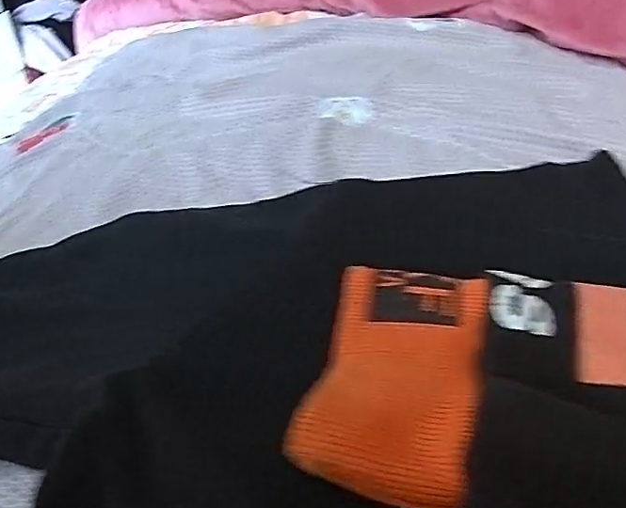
What's the range from the camera to the lilac quilt at pixel (454, 115)? Use a full sentence.
Measured from the camera, the lilac quilt at pixel (454, 115) is 35.0 centimeters away.
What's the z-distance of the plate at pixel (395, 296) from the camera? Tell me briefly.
The camera can't see the plate from here.
The spot at (211, 225) nearer to the lens than the spot at (304, 48)?
Yes
The spot at (519, 487) is how far from the camera? Use a full sentence.
Measured from the camera, the spot at (519, 487) is 12.8 centimeters away.
